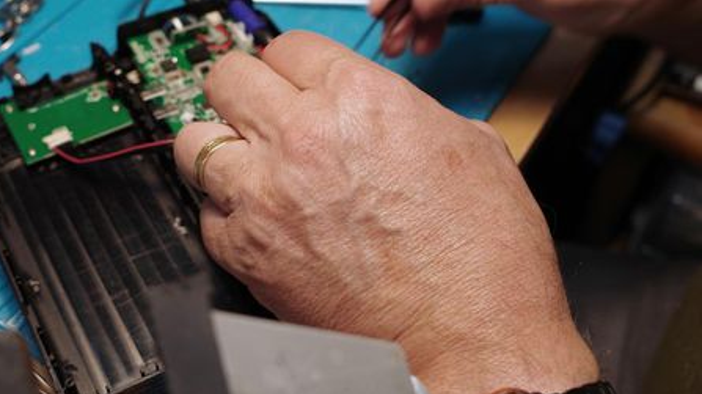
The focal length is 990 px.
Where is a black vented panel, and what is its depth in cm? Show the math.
Position in the image: (96, 258)
Endpoints: (74, 167), (121, 383)
Size in the image = sqrt((121 - 74)^2 + (383 - 167)^2) = 221 px
Real size: about 7.7 cm
Distance from the camera = focal length * real size / size in the image = 990 * 7.7 / 221 = 34.5 cm
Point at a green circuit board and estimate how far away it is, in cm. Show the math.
Position in the image: (65, 121)
Endpoints: (11, 134), (123, 107)
Size in the image = sqrt((123 - 11)^2 + (134 - 107)^2) = 115 px
Real size: about 4.3 cm
Distance from the camera = focal length * real size / size in the image = 990 * 4.3 / 115 = 37.0 cm
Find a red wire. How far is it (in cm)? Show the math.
Position in the image: (112, 154)
Endpoints: (54, 153), (173, 142)
Size in the image = sqrt((173 - 54)^2 + (153 - 142)^2) = 120 px
Real size: about 4.4 cm
Distance from the camera = focal length * real size / size in the image = 990 * 4.4 / 120 = 36.3 cm
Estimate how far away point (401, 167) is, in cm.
31.1
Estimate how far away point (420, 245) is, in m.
0.306
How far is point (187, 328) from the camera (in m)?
0.226
